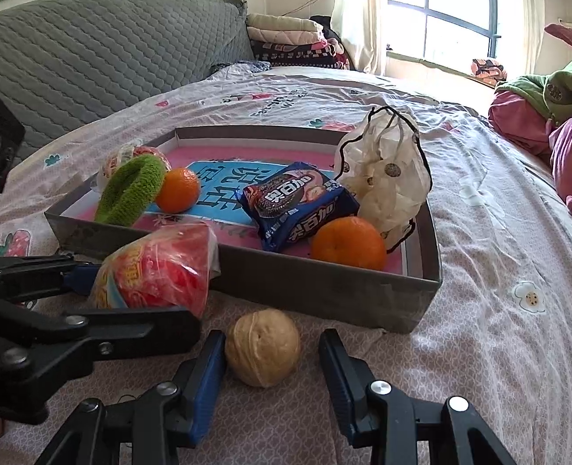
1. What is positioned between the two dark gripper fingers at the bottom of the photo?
A round, light brown walnut.
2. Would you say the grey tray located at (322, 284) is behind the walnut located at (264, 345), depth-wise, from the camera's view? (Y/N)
Y.
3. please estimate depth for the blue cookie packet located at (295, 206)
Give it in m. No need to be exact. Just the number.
0.15
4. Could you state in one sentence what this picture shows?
The picture shows a black robotic gripper around a walnut in front of an open box of assorted items on a bed.
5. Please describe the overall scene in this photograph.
An open grey box holding a blue snack packet, orange fruits, a fuzzy green object and a pale drawstring bag rests on a bed with patterned fabric. In front of it, black gripper parts surround a walnut, and a transparent wrapped item with red contents is nearby. A quilted grey headboard, a stack of folded fabrics and a bright window are visible in the background.
